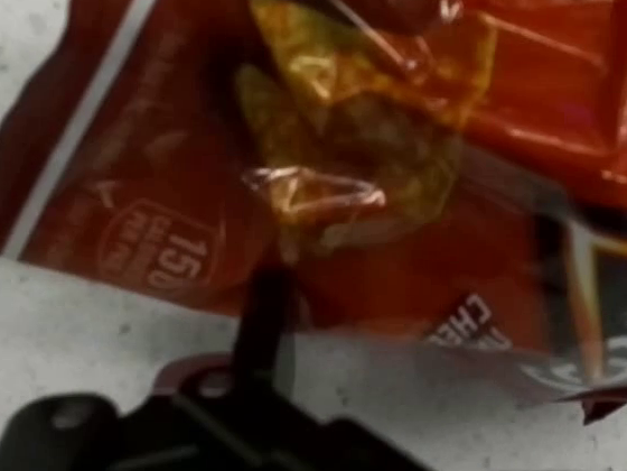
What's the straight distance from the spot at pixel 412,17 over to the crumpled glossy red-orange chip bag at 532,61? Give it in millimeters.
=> Approximately 17 millimeters
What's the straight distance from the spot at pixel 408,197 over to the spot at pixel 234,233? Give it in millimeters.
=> Approximately 32 millimeters
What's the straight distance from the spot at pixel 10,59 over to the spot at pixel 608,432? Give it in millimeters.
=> Approximately 160 millimeters
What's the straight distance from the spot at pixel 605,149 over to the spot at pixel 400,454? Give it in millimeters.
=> Approximately 46 millimeters
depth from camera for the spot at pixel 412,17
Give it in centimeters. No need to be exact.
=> Approximately 11 centimeters
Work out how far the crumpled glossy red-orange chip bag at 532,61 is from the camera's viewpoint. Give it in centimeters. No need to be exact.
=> Approximately 10 centimeters
